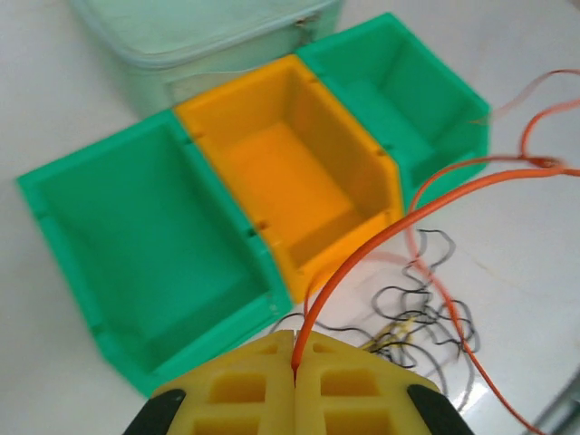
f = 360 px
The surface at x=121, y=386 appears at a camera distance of 270 millimetres.
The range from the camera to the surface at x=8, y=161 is 328 millimetres.
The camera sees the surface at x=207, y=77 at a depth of 324 millimetres.
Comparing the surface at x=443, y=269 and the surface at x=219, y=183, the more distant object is the surface at x=443, y=269.
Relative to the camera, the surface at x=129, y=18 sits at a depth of 296 millimetres.
